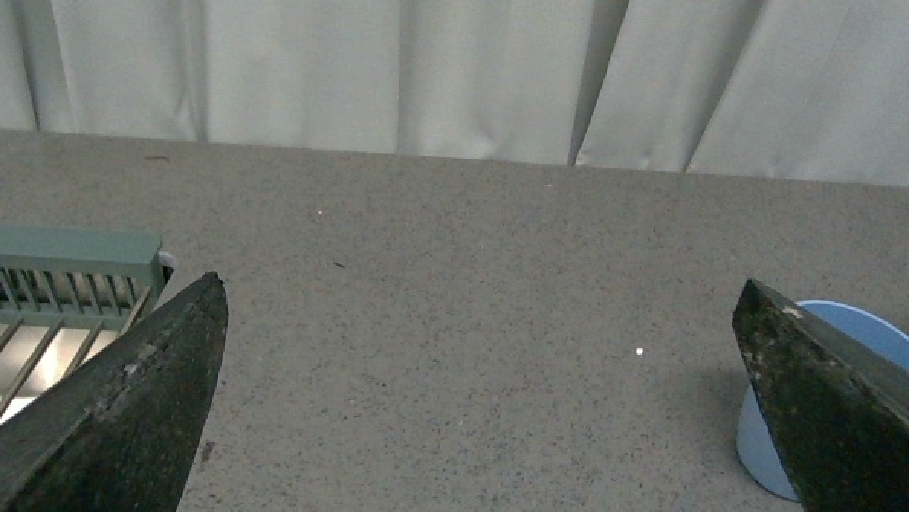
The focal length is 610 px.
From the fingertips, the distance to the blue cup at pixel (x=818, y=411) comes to 4.9 centimeters.
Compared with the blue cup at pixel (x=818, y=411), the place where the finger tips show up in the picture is higher.
